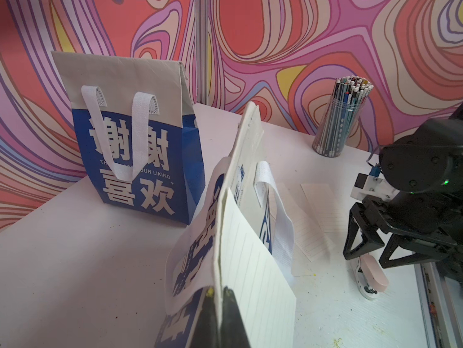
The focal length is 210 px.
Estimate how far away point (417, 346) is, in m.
0.293
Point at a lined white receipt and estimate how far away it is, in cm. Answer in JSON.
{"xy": [330, 215], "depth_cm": 45.5}
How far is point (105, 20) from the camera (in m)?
0.467
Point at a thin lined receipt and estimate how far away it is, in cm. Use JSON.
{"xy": [311, 239], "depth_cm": 41.0}
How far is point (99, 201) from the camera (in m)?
0.459
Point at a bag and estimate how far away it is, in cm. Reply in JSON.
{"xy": [131, 105], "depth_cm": 30.6}
